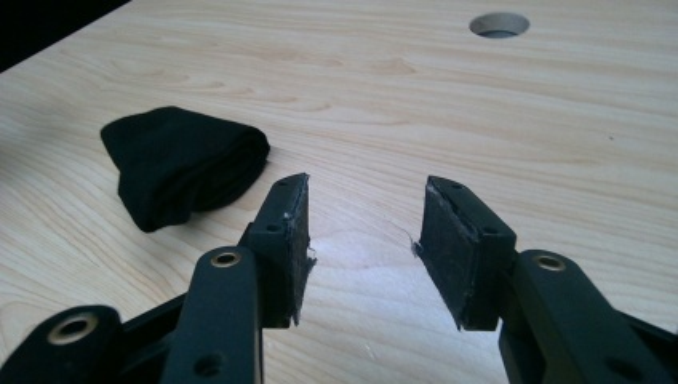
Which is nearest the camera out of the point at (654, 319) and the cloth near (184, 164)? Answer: the point at (654, 319)
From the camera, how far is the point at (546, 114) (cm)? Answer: 22.5 cm
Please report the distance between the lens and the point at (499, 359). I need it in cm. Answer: 13.9 cm
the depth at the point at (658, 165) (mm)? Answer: 185 mm
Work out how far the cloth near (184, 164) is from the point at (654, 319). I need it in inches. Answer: 9.0 in
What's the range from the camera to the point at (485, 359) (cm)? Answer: 14.0 cm
